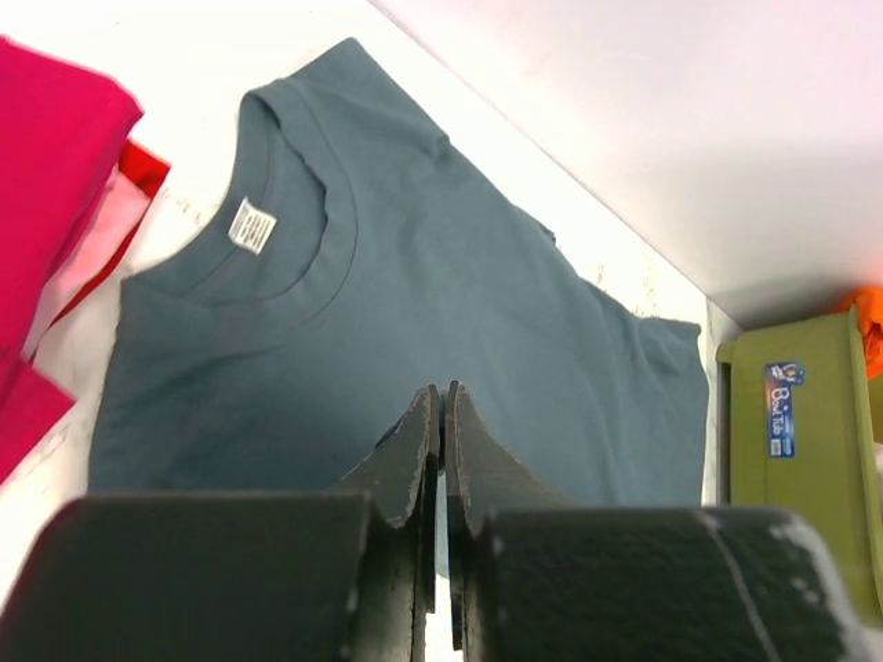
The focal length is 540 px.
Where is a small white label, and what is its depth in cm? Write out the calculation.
Pixel: (253, 226)
Edge pixels: (235, 218), (268, 235)
Size in pixels = sqrt((268 - 235)**2 + (235 - 218)**2) = 37 px
Actual size ~ 2.2 cm
Distance = focal length * actual size / size in pixels = 540 * 2.2 / 37 = 32.1 cm
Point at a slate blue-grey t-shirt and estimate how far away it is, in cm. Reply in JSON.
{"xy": [363, 272], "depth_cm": 39.6}
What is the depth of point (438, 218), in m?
0.440
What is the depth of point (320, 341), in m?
0.364
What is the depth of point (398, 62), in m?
0.457
